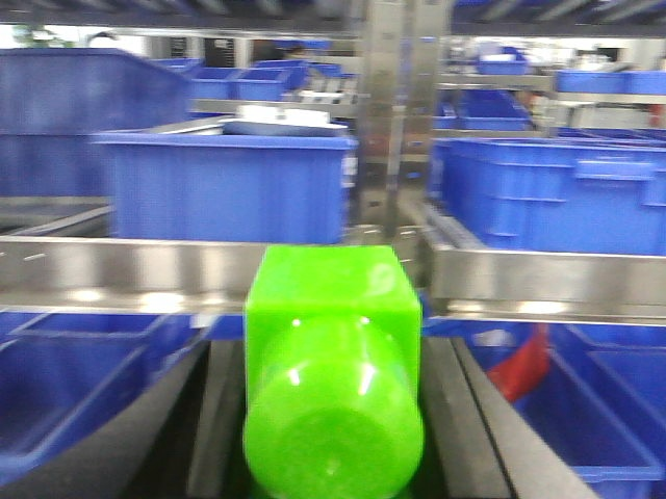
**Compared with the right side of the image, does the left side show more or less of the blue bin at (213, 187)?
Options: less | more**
more

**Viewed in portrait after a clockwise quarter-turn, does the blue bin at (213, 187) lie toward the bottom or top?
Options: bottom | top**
top

